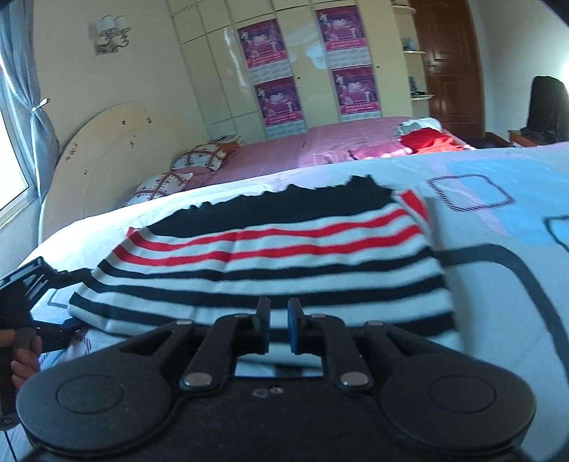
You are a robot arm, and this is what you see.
So how far away from us is point <112, 319> in this picture? Answer in mm. Return JSON. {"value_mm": 260}
Of point <432, 286> and point <201, 89>, which sits deeper in the scene? Return JSON. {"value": "point <201, 89>"}
What is the distance between the camera and point <116, 195>? Answer in mm. Return JSON. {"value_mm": 1350}
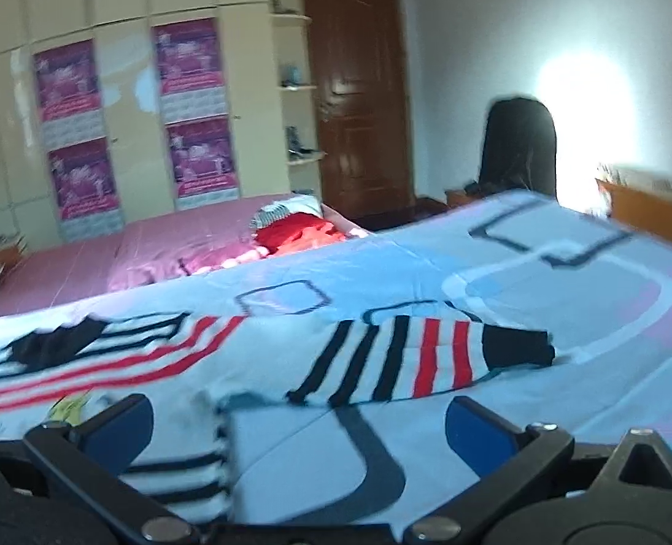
So how far away from us is point <226, 35> in this picture? Answer in mm. Return JSON. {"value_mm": 2496}
Of point <617, 200> and point <223, 444>, which sits deeper in the scene? Return JSON. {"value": "point <617, 200>"}
What is the distance between the camera and point <72, 275>? Answer in mm. Return JSON. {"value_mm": 1648}
